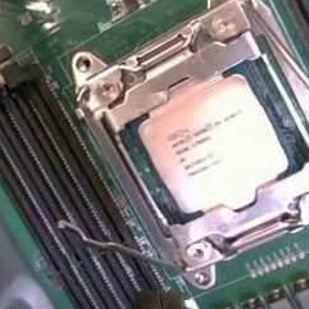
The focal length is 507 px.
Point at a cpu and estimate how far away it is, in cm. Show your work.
Location: (215, 144)
Endpoints: (182, 92), (248, 205)
Apparent size = √((248 - 182)² + (205 - 92)²) = 131 px
Actual size ≈ 4.7 cm
Depth = focal length · actual size / apparent size = 507 · 4.7 / 131 = 18.2 cm
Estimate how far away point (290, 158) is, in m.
0.176
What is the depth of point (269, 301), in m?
0.191
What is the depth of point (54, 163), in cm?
19.5
